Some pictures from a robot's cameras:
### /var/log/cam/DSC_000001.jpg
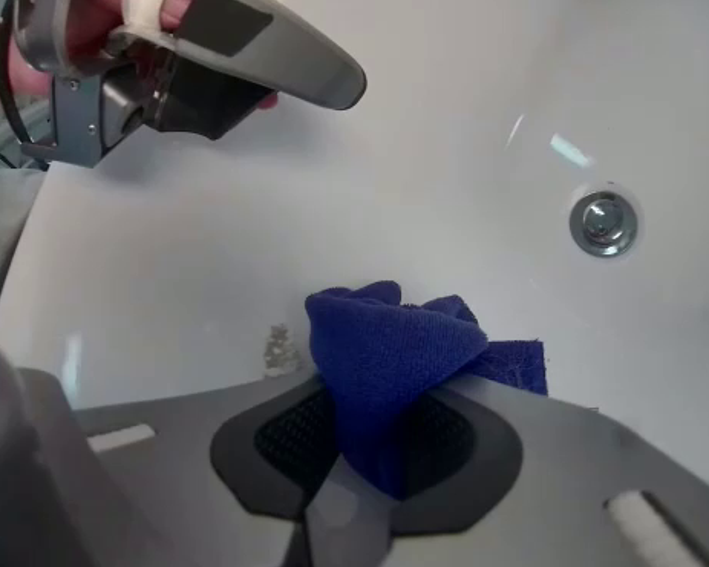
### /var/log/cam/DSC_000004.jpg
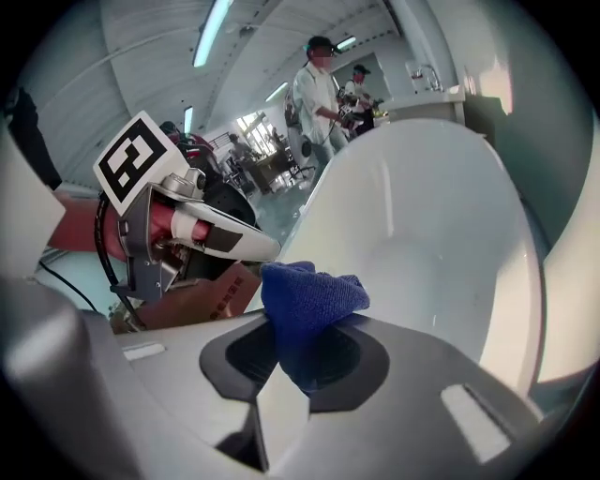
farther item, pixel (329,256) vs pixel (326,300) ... pixel (329,256)
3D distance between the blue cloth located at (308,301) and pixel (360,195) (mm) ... 750
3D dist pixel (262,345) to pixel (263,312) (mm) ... 22
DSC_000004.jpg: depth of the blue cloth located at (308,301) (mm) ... 80
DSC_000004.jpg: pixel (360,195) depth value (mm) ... 706
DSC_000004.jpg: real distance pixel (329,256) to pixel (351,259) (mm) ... 181
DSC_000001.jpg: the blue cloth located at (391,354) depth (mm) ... 83
